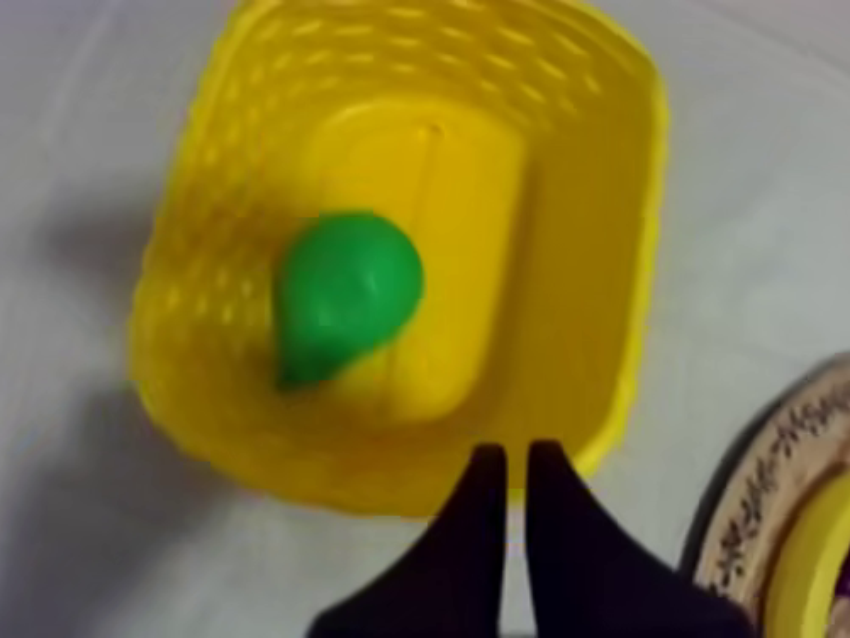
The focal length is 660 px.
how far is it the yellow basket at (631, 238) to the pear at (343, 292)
12.6 cm
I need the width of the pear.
7.0 cm
